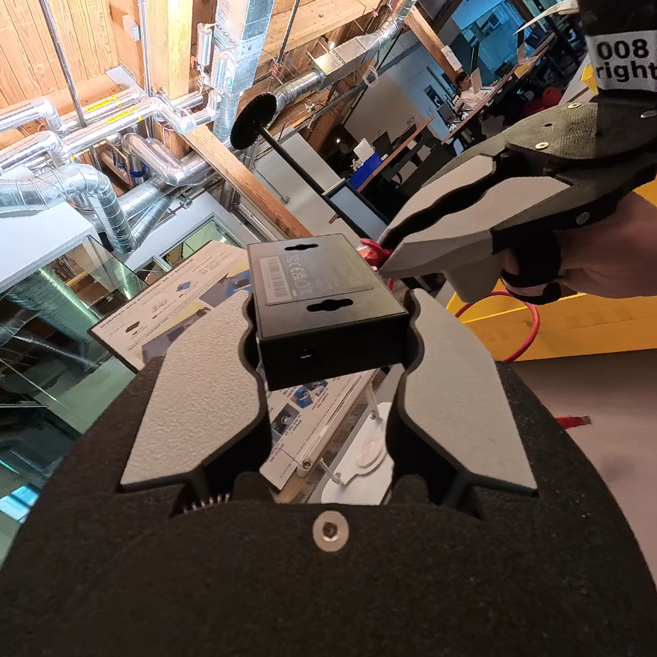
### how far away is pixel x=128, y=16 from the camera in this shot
224.2 cm.

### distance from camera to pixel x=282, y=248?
15.0 cm.

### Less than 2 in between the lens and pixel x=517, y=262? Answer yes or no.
No.

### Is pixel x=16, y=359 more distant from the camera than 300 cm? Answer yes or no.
Yes.

